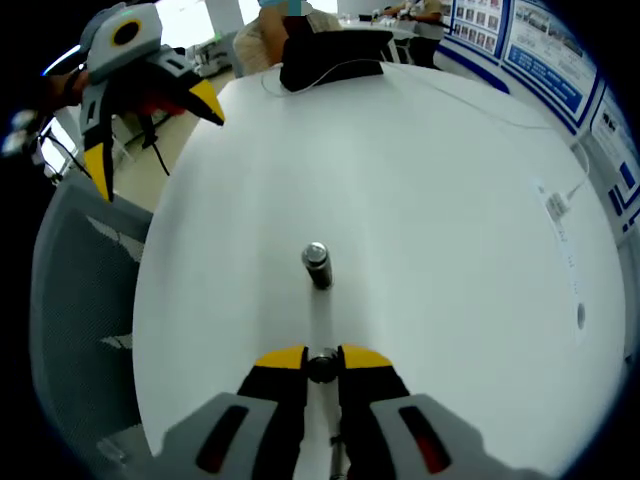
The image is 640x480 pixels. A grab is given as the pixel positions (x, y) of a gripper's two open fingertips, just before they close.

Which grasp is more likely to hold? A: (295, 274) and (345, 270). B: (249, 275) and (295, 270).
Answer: A

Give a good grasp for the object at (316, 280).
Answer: [[293, 278], [346, 263]]

